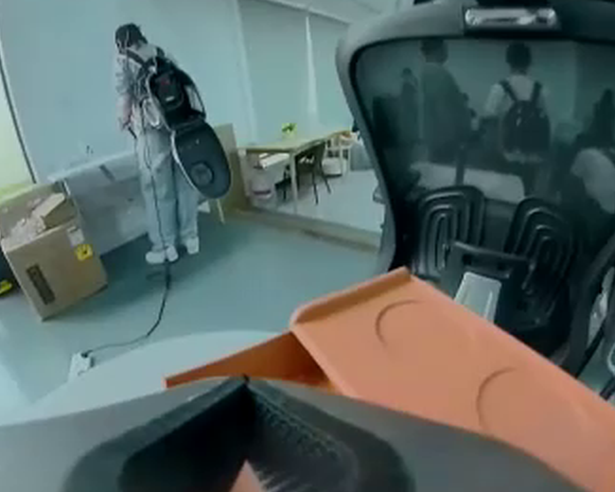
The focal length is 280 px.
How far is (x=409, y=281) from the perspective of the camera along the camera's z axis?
294 mm

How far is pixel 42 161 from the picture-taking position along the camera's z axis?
5.134ft

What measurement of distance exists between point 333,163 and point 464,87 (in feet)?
12.658

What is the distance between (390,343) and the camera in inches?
8.93

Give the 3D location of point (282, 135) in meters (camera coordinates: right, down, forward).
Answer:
(-0.283, -1.388, 3.448)

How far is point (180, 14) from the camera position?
2083 mm

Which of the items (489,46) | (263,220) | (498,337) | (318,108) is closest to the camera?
(498,337)

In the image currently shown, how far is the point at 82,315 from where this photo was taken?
4.509ft

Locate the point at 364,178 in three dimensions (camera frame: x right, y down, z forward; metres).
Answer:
(0.852, -0.988, 4.221)

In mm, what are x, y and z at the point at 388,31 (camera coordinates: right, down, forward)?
(118, -282, 331)

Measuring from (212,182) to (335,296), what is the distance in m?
1.736

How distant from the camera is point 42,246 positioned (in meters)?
1.185

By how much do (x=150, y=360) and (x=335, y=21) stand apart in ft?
17.414

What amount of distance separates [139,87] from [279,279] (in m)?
1.470

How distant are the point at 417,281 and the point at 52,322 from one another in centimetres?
196.6

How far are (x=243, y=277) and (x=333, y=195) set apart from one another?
2.162 m

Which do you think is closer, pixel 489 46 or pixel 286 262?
pixel 489 46

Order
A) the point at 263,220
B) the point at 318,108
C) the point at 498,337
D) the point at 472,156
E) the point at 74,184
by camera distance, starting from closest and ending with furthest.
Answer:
the point at 498,337 < the point at 472,156 < the point at 74,184 < the point at 263,220 < the point at 318,108

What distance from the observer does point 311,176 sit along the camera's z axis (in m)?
3.701

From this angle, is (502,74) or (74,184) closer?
(502,74)

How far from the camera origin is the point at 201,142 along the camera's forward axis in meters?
1.660

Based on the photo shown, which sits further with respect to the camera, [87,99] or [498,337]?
[87,99]

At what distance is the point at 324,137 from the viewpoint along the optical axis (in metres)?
3.418
